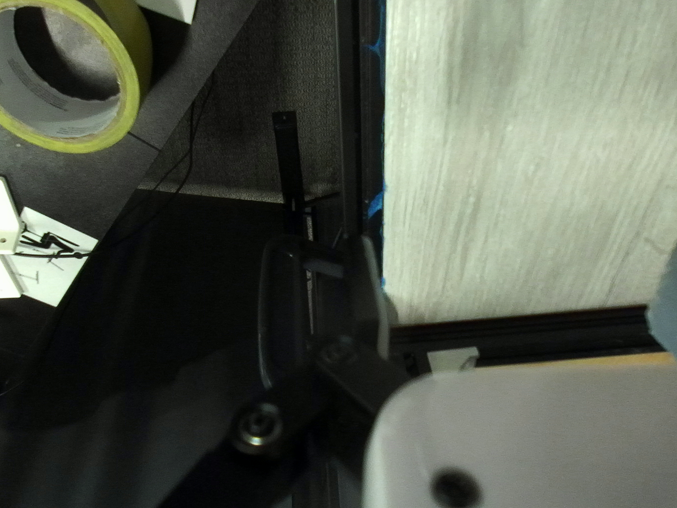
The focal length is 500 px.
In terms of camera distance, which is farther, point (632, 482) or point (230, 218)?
point (230, 218)

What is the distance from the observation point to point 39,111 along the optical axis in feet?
1.033

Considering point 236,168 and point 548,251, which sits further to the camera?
point 236,168

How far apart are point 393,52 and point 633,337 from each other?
21.7 centimetres

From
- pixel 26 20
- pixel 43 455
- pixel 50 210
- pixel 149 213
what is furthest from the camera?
pixel 149 213

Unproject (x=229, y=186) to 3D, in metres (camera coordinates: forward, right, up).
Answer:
(1.200, -0.260, 0.160)

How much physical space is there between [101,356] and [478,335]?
695mm

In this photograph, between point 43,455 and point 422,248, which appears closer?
point 422,248

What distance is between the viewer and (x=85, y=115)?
329 mm

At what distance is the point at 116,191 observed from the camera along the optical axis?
15.34 inches

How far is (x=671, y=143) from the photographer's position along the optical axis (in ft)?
0.773

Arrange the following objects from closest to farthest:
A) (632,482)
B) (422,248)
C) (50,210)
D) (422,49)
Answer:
(632,482) → (422,49) → (422,248) → (50,210)

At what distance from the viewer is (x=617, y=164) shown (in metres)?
0.241

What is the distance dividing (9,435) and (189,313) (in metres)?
0.317

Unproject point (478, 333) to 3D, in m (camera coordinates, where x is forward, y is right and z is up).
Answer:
(0.295, 0.080, -0.046)

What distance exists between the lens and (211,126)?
110.1cm

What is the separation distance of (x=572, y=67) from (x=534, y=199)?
0.209 feet

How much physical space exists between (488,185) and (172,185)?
1058 mm

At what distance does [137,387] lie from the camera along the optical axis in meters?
0.770

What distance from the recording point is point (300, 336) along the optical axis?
1.082 ft

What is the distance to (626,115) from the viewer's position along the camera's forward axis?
0.736 ft

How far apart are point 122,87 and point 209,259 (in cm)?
73.9

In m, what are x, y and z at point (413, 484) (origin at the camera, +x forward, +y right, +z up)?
(0.070, 0.010, -0.031)
